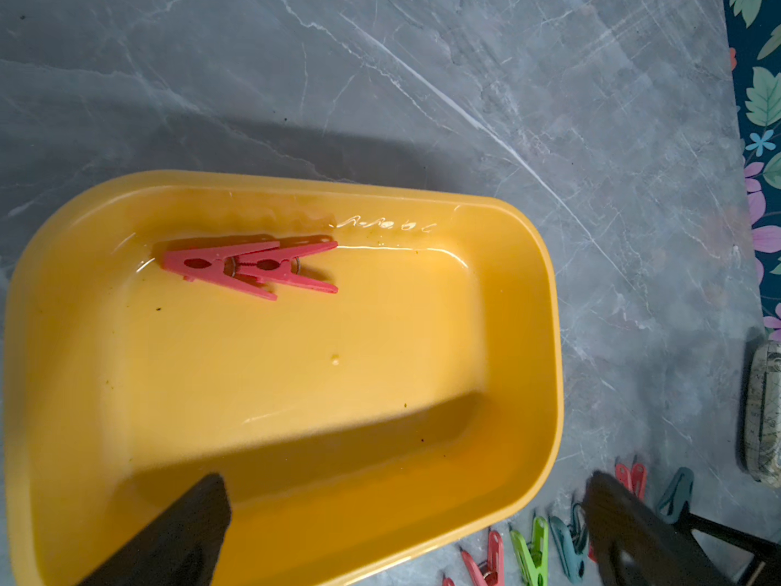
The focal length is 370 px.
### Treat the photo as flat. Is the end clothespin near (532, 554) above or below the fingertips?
Below

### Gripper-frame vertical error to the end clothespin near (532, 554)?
Down 21.4 cm

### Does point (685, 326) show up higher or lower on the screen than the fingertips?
Higher

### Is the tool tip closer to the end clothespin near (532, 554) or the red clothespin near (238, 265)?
The red clothespin

